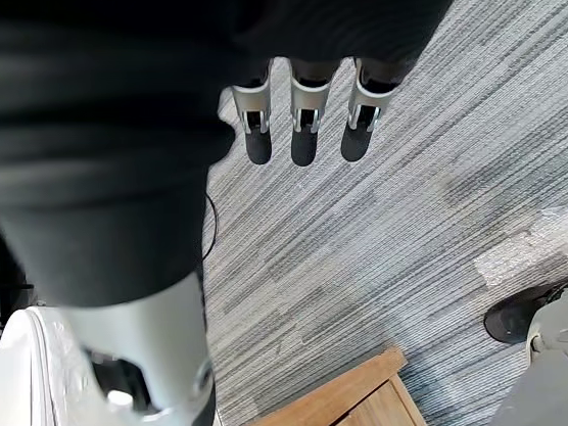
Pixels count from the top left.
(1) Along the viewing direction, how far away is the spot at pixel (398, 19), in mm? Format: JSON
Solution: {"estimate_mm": 65}
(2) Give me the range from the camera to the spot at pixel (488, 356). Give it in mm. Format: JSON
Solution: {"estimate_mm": 520}
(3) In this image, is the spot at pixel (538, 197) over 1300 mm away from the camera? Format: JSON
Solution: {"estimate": false}
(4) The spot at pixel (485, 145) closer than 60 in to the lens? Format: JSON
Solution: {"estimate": true}
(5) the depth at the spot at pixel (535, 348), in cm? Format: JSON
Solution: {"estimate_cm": 29.7}
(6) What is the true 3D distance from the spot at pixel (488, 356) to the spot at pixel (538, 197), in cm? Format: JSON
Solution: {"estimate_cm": 28.1}
